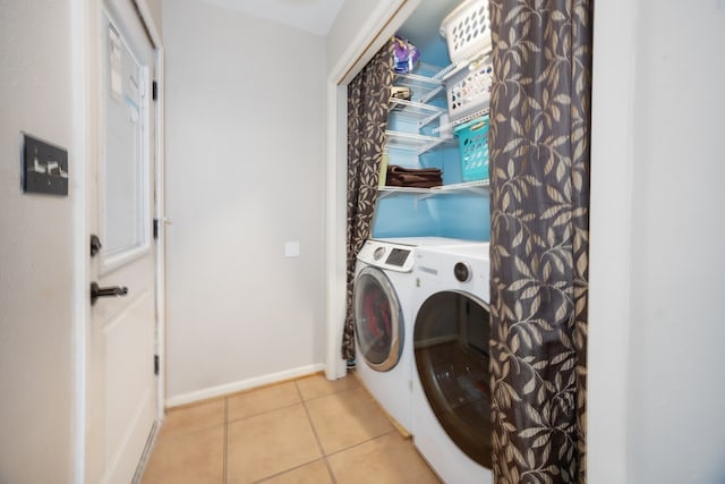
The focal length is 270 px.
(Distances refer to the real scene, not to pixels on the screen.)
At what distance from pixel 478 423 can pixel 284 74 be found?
224 centimetres

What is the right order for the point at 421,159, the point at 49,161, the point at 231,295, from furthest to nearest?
the point at 421,159, the point at 231,295, the point at 49,161

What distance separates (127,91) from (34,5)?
0.77 metres

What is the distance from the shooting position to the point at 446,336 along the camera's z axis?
114 centimetres

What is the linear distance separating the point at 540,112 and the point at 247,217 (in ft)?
5.46

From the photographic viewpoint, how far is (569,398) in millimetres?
691

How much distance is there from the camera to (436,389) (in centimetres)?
121

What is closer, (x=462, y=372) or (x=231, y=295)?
(x=462, y=372)

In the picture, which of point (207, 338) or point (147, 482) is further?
point (207, 338)

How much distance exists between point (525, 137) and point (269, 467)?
5.51 ft

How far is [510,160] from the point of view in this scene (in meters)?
0.74

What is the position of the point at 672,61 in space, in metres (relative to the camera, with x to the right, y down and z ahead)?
(0.54, -0.32, 0.48)

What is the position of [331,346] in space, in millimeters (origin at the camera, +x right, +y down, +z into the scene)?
(-224, 750, 1972)

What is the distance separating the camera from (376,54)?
1.70 meters

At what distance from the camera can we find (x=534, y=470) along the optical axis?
679 millimetres

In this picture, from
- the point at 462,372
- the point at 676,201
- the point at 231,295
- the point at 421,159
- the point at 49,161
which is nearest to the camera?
the point at 676,201

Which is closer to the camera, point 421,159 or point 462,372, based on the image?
point 462,372

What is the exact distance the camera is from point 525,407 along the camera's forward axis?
69 centimetres

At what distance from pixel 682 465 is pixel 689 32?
2.70 ft

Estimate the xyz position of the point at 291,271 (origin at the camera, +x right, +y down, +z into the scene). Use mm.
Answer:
(-511, 212, 1976)

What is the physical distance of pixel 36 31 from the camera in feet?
1.87

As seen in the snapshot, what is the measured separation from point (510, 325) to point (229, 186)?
1723 millimetres

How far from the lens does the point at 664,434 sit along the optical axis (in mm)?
527
